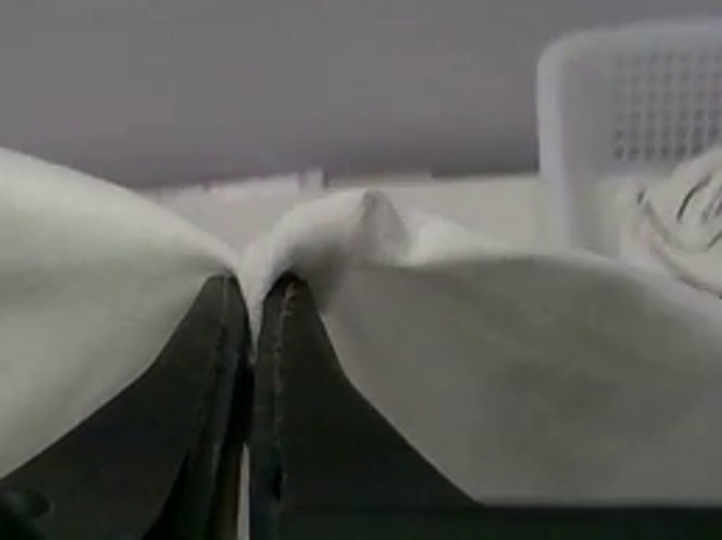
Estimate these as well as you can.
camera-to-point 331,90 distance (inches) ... 29.8
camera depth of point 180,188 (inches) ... 32.7
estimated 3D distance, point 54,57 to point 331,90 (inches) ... 7.6
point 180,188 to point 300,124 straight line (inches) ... 4.5
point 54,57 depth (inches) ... 29.2
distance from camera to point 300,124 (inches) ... 30.8
